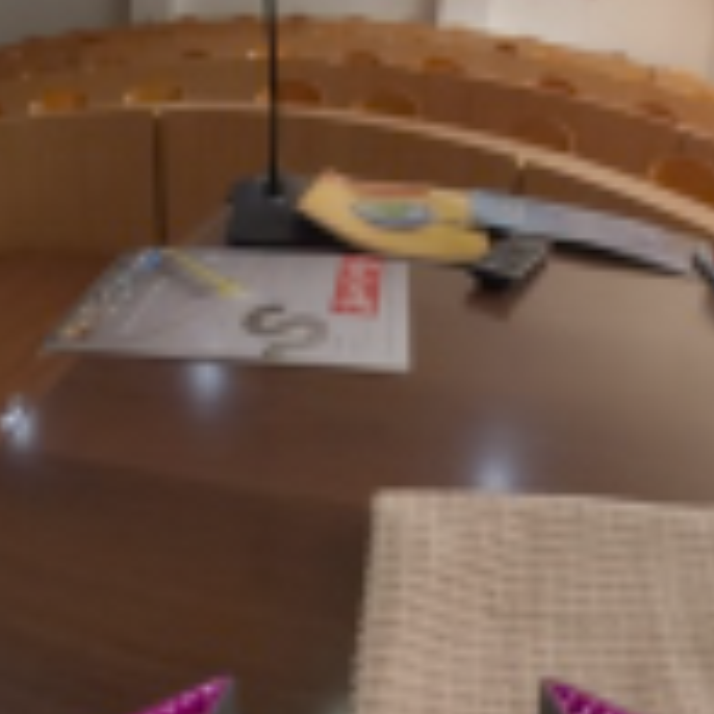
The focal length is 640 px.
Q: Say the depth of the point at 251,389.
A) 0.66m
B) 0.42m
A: B)
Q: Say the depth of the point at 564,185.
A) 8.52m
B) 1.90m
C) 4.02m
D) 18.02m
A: B)
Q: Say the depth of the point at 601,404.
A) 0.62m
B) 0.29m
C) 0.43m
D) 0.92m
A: C)
